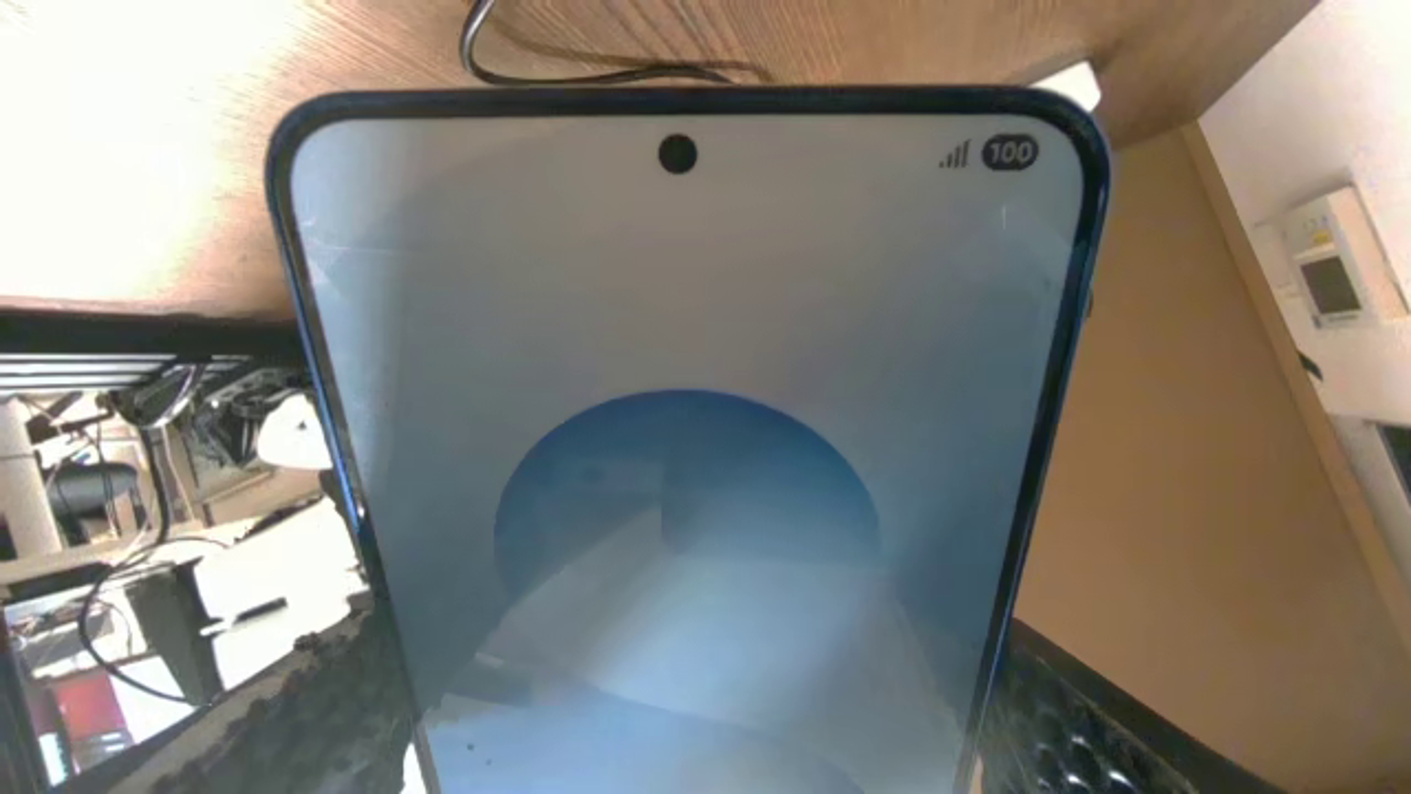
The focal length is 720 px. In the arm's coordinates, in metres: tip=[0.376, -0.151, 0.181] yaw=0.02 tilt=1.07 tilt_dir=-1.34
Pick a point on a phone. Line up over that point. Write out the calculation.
Phone: at (693, 309)
Spot straight below the gripper: (699, 651)
Offset right in the picture ≈ 0.015 m
Offset up in the picture ≈ 0.031 m
Picture right, in the arm's axes = (cos(yaw), sin(yaw)) = (cos(0.02), sin(0.02)) = (1.000, 0.020)
Picture up, in the arm's axes = (-sin(yaw), cos(yaw)) = (-0.020, 1.000)
Move = offset right × picture right + offset up × picture up = 0.015 × (1.000, 0.020) + 0.031 × (-0.020, 1.000) = (0.014, 0.031) m
Goal = tip + move = (0.376, -0.151) + (0.014, 0.031) = (0.390, -0.120) m
Distance to move = √(0.014² + 0.031²) = 0.034 m
Lined up to begin with (within 0.02 m)? 0.034 ≥ 0.02, so no
